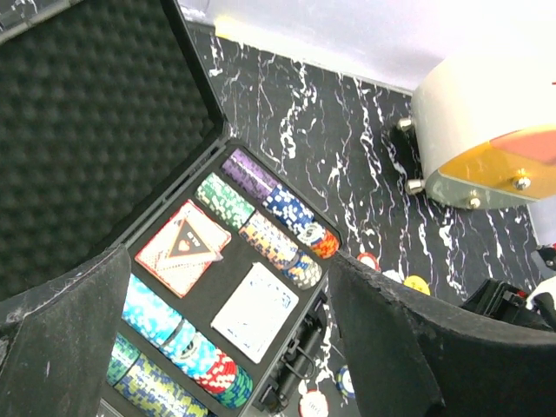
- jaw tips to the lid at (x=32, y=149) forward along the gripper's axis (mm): 175
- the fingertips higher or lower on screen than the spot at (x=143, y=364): higher
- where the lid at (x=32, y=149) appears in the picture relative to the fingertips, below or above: above
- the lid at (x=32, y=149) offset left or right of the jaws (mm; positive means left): +176
